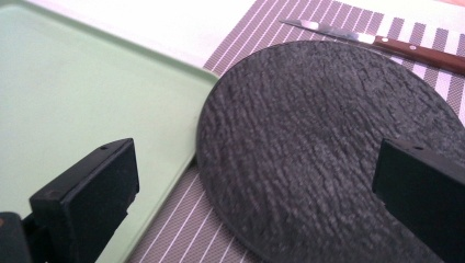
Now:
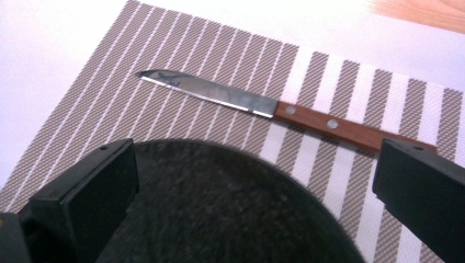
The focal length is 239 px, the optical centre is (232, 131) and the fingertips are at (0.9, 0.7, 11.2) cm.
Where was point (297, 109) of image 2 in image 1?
[388, 39]
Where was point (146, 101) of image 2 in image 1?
[287, 34]
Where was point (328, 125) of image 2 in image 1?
[410, 48]
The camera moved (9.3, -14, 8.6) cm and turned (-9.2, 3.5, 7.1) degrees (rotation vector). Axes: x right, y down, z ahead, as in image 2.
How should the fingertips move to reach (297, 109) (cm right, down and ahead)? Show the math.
Same point in image 1: (388, 39)
Lens distortion: small
Without the rotation = (388, 39) rotated by (9.2, -3.5, -7.1) degrees = (365, -23)
Parallax in y = -23 − 109 = -132 px
Pixels from centre = -23 − 131 = -154 px
Depth = (focal length × move down − pixels from centre × move ahead) ÷ parallax = (239 × (-14) − (-154) × 8.6) ÷ (-132) = (-3346 − (-1324.4)) ÷ (-132) = -2021.6 ÷ (-132) = 15.3 cm
Right of the camera = (x − centre x) × depth ÷ focal length = (297 − 232) × 15.3 ÷ 239 = 4.2 cm
Down from the camera = (y − centre y) × depth ÷ focal length = (109 − 131) × 15.3 ÷ 239 = -1.4 cm
From the fingertips = (right, down, depth) − fingertips = (4.2, -1.4, 15.3) − (0.9, 0.7, 11.2) = (3.3, -2.1, 4.1) cm
Would the fingertips close on that exact spot? no
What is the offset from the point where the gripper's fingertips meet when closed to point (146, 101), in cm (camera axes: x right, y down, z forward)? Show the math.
Same point in image 1: (287, 34)
Lens distortion: small
Without the rotation = (287, 34) rotated by (9.2, -3.5, -7.1) degrees = (260, -19)
Parallax in y = -19 − 101 = -120 px
Pixels from centre = -19 − 131 = -150 px
Depth = (focal length × move down − pixels from centre × move ahead) ÷ parallax = (239 × (-14) − (-150) × 8.6) ÷ (-120) = (-3346 − (-1290)) ÷ (-120) = -2056 ÷ (-120) = 17.1 cm
Right of the camera = (x − centre x) × depth ÷ focal length = (146 − 232) × 17.1 ÷ 239 = -6.2 cm
Down from the camera = (y − centre y) × depth ÷ focal length = (101 − 131) × 17.1 ÷ 239 = -2.1 cm
From the fingertips = (right, down, depth) − fingertips = (-6.2, -2.1, 17.1) − (0.9, 0.7, 11.2) = (-7.1, -2.8, 5.9) cm
Would the fingertips close on that exact spot? no
